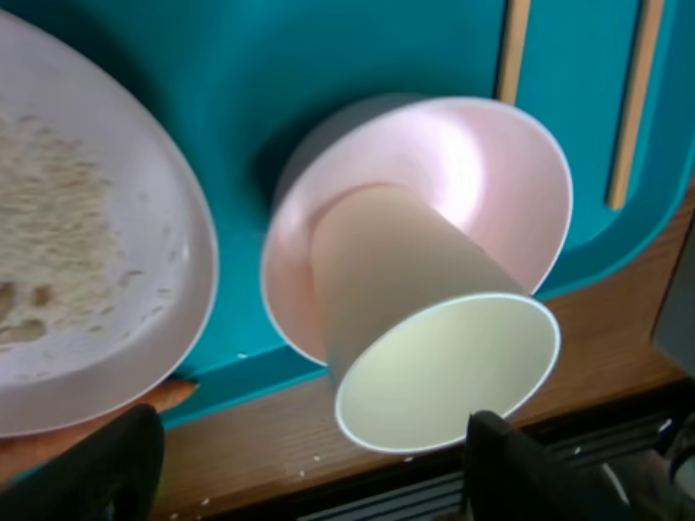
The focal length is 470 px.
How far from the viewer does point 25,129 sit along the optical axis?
0.15 meters

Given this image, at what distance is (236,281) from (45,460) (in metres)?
0.13

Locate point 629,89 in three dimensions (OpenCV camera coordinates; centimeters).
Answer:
(12.1, -7.4, 21.0)

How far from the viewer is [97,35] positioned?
0.477 feet

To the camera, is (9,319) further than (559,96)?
No

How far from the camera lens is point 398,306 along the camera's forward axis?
12.8 cm

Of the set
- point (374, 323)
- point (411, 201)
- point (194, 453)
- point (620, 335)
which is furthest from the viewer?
point (620, 335)

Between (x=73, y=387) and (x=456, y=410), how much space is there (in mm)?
175

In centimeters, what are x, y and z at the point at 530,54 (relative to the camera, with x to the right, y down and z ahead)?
(7.2, -8.1, 19.0)

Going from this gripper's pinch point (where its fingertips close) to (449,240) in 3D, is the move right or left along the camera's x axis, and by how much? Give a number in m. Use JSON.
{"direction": "right", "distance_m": 0.040}

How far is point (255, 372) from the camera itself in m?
0.25

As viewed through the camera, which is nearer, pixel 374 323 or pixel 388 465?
pixel 374 323

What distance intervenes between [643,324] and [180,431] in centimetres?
31.0

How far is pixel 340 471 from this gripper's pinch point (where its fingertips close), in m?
0.27

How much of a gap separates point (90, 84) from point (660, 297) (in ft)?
1.12

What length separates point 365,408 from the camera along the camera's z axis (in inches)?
5.98

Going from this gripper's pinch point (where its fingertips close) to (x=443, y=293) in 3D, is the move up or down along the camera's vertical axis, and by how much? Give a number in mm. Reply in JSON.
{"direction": "up", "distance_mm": 25}

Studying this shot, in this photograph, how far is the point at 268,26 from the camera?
158 millimetres

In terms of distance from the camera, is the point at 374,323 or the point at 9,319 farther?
the point at 9,319

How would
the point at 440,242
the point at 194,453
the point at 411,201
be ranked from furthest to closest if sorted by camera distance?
the point at 194,453
the point at 411,201
the point at 440,242

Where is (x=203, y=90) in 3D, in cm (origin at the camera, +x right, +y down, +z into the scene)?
(-5.1, -6.0, 16.4)

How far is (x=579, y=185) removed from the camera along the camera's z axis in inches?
9.30

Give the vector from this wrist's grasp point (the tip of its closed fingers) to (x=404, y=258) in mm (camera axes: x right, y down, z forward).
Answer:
(24, -35, 49)

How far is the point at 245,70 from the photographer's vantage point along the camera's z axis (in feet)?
0.54

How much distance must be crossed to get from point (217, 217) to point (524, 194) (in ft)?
0.40

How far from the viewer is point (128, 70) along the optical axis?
154 millimetres

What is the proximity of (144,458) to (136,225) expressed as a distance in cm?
12.0
